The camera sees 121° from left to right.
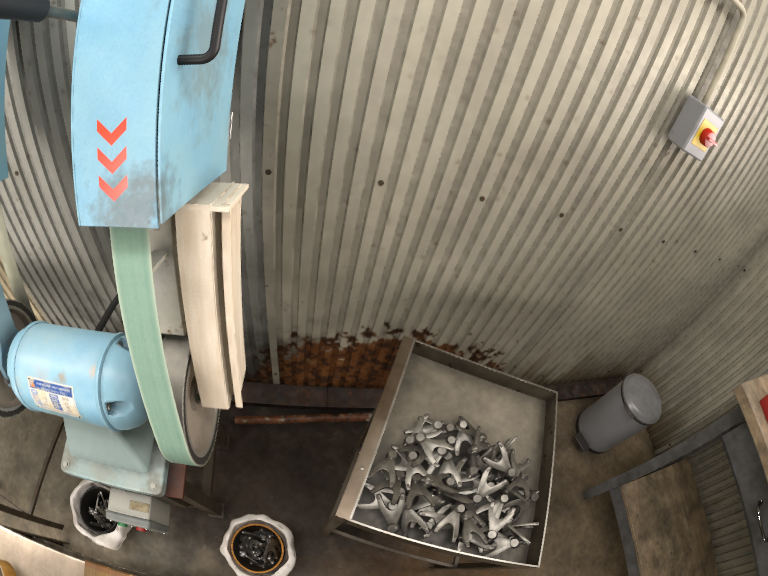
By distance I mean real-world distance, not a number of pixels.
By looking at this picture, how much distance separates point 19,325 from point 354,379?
3.718 ft

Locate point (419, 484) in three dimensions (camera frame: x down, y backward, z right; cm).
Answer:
(38.3, -63.6, 6.9)

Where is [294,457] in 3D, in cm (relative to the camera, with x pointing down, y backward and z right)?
(61.4, -119.2, -32.4)

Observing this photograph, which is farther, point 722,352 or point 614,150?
point 722,352

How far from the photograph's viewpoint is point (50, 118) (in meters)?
0.47

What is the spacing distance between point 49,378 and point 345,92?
71.6 cm

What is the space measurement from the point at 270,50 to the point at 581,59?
1.861 feet

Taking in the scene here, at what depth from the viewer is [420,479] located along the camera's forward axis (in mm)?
626

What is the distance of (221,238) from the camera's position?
1.410 feet

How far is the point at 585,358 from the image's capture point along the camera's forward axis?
4.779ft

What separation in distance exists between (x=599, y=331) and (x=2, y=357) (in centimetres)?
182.3

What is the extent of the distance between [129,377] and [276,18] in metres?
0.62

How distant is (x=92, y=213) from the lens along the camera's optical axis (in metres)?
0.27

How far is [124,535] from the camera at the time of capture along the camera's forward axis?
0.75 metres

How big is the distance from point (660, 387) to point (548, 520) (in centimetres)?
96.8

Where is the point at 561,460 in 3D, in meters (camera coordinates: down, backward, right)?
(0.769, -1.363, 0.792)

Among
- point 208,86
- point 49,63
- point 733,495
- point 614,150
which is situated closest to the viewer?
point 208,86

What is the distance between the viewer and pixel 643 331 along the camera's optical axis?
135.5 cm

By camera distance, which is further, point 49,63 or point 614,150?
point 614,150

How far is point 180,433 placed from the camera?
16.78 inches

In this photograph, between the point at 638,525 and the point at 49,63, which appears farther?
the point at 638,525

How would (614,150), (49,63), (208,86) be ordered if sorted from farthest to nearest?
(614,150) > (49,63) > (208,86)

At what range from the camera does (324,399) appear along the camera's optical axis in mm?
1340
